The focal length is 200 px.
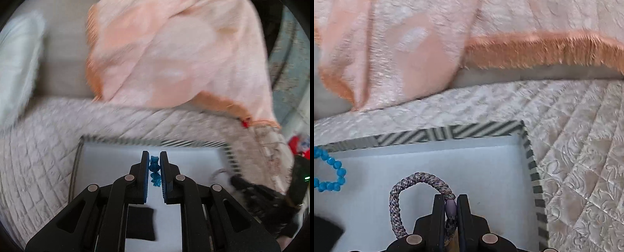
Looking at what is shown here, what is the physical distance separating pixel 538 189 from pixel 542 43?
8.91 inches

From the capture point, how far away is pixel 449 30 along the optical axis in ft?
0.878

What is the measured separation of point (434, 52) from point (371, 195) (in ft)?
0.742

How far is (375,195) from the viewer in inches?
7.41

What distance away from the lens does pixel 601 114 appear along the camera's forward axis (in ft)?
0.778

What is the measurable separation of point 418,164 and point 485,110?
0.127 metres

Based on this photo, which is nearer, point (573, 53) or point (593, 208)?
point (593, 208)

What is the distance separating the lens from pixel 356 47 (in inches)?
11.63

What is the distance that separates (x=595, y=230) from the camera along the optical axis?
13.1 cm

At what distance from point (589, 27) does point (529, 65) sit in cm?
12.5

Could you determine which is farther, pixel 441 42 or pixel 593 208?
pixel 441 42

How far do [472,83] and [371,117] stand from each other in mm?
199

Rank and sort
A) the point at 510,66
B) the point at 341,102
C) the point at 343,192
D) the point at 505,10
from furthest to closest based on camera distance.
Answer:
the point at 341,102 → the point at 510,66 → the point at 505,10 → the point at 343,192

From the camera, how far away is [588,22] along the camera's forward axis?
0.234 metres

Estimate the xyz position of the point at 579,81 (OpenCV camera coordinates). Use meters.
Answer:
(0.204, -0.086, 0.313)

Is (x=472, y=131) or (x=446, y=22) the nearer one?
(x=472, y=131)

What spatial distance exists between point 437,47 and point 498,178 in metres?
0.213

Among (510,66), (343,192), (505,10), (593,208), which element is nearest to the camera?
(593,208)

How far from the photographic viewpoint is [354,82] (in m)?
0.336

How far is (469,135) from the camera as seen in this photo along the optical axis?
215 mm

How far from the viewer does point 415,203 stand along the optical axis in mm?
174

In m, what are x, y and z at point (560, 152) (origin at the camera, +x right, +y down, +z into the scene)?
(0.104, 0.027, 0.203)

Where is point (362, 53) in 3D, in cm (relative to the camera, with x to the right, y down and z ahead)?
(-19.0, -14.0, 30.6)
